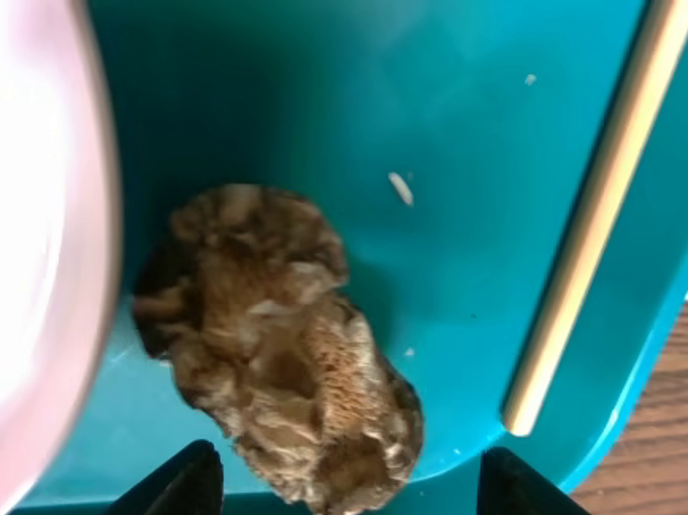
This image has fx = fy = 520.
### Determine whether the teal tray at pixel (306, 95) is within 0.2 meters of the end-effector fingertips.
yes

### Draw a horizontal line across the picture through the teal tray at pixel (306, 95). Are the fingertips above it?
no

